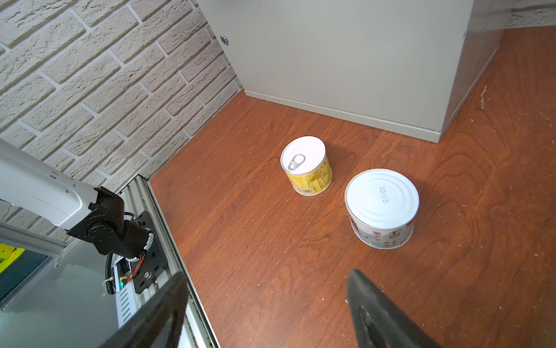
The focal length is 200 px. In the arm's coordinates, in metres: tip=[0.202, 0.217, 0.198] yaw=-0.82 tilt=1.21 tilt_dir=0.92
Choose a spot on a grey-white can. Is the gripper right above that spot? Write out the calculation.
Grey-white can: pixel (381, 208)
Spot straight below the gripper: (335, 320)
Error right in the image ~ 0.084 m
Error up in the image ~ 0.089 m
Image right, in the arm's axes = (cos(yaw), sin(yaw)) = (cos(-0.82), sin(-0.82)) = (0.682, -0.731)
Image up, in the arm's axes = (-sin(yaw), cos(yaw)) = (0.731, 0.682)
Move = error right * image right + error up * image up = 0.084 * (0.682, -0.731) + 0.089 * (0.731, 0.682) = (0.122, -0.001) m
Target = tip + move = (0.202, 0.217) + (0.122, -0.001) = (0.324, 0.216) m
Distance to move = sqrt(0.122**2 + (-0.001)**2) = 0.122 m
Lined up (within 0.02 m)? 0.122 >= 0.02, so no
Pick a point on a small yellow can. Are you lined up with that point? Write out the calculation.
Small yellow can: pixel (306, 168)
Spot straight below the gripper: (335, 320)
Error right in the image ~ 0.007 m, ignoring height (the point only appears left of the landing spot because of the viewpoint)
Error up in the image ~ 0.174 m
Image right, in the arm's axes = (cos(yaw), sin(yaw)) = (cos(-0.82), sin(-0.82)) = (0.682, -0.731)
Image up, in the arm's axes = (-sin(yaw), cos(yaw)) = (0.731, 0.682)
Move = error right * image right + error up * image up = 0.007 * (0.682, -0.731) + 0.174 * (0.731, 0.682) = (0.132, 0.114) m
Target = tip + move = (0.202, 0.217) + (0.132, 0.114) = (0.334, 0.331) m
Distance to move = sqrt(0.132**2 + 0.114**2) = 0.174 m
Lined up (within 0.02 m)? 0.174 >= 0.02, so no
